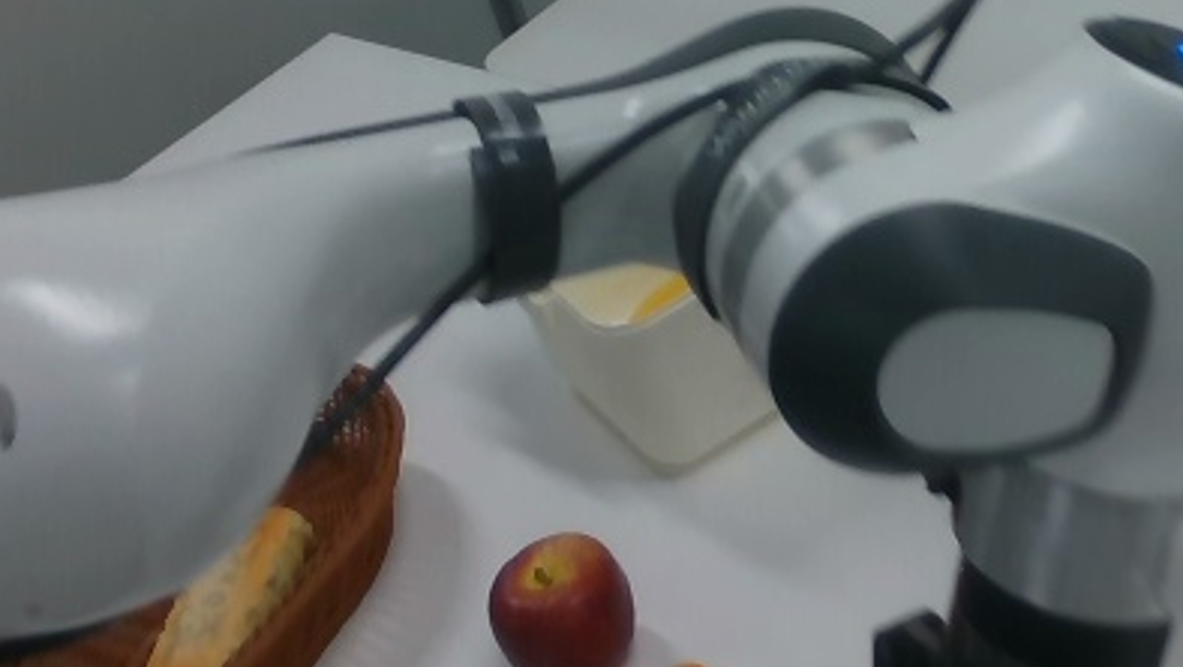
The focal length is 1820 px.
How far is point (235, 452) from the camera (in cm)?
45.4
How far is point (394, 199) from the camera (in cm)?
54.7
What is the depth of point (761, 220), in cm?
52.7
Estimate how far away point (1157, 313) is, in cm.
53.1
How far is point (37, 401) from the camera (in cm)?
42.2
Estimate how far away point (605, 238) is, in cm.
59.3
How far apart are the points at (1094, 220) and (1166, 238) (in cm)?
2.4
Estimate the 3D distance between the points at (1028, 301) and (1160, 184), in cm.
5.6
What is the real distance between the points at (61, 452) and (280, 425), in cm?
6.2
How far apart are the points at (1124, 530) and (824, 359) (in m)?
0.128
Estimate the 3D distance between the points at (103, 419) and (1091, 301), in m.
0.258
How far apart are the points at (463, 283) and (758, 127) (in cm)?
10.7
